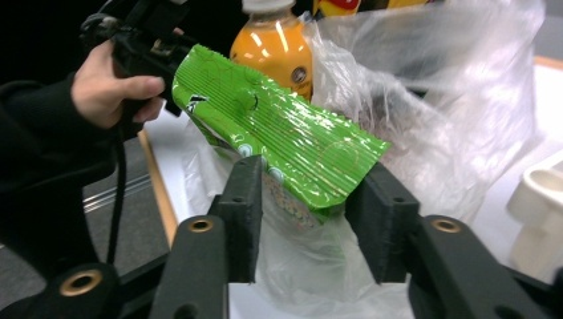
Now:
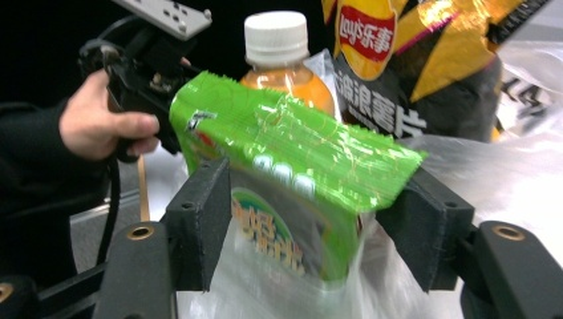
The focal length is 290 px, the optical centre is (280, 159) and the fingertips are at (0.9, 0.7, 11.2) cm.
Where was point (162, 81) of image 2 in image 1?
[162, 47]
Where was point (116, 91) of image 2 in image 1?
[120, 58]
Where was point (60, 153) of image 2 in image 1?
[75, 119]
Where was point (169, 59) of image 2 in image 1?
[167, 23]
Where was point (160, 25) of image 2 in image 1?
out of view
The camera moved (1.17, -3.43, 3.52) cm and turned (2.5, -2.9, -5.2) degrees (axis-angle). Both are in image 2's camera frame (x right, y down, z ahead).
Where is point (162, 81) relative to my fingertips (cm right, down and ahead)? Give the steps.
Match in image 1: (162, 47)
Lens distortion: small
Without the rotation = (162, 47) rotated by (-2.5, 2.9, 5.2) degrees = (190, 54)
Parallax in x = 190 - 162 = 28 px
Pixels from centre = 190 - 280 = -90 px
Depth = (focal length · move right - pixels from centre · move ahead) / parallax = (290 · 1.17 - (-90) · 3.52) / 28 = (339.3 - (-316.8)) / 28 = 656.1 / 28 = 23.4 cm
Right of the camera = (x - centre x) · depth / focal length = (162 - 280) · 23.4 / 290 = -9.5 cm
Down from the camera = (y - centre y) · depth / focal length = (81 - 159) · 23.4 / 290 = -6.3 cm
From the fingertips = (right, down, depth) - fingertips = (-9.5, -6.3, 23.4) - (0.9, 0.7, 11.2) = (-10.4, -7.0, 12.2) cm
Would closing now pinch that exact spot? no
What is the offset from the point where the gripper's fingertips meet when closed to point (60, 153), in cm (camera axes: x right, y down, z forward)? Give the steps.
Match in image 1: (75, 119)
Lens distortion: small
Without the rotation = (75, 119) rotated by (-2.5, 2.9, 5.2) degrees = (101, 116)
Parallax in x = 101 - 60 = 41 px
Pixels from centre = 101 - 280 = -179 px
Depth = (focal length · move right - pixels from centre · move ahead) / parallax = (290 · 1.17 - (-179) · 3.52) / 41 = (339.3 - (-630.08)) / 41 = 969.38 / 41 = 23.6 cm
Right of the camera ≈ -18.2 cm
Down from the camera ≈ -0.5 cm
From the fingertips = (right, down, depth) - fingertips = (-18.2, -0.5, 23.6) - (0.9, 0.7, 11.2) = (-19.1, -1.2, 12.4) cm
Would closing now pinch that exact spot? no
